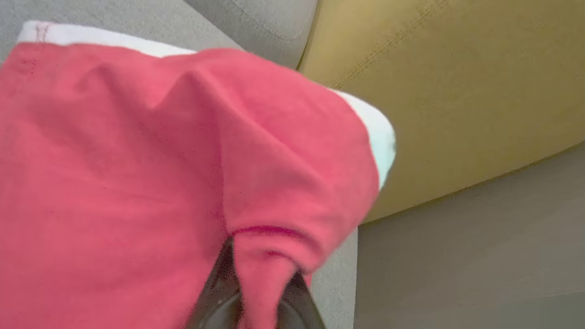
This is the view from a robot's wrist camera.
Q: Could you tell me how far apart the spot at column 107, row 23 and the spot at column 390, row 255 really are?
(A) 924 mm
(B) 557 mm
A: B
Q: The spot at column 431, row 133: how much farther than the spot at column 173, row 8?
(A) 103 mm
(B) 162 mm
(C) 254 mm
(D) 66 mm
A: B
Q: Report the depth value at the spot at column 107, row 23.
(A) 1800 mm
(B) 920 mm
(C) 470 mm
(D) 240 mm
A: D
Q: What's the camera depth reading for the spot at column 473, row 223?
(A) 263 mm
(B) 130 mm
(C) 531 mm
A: C
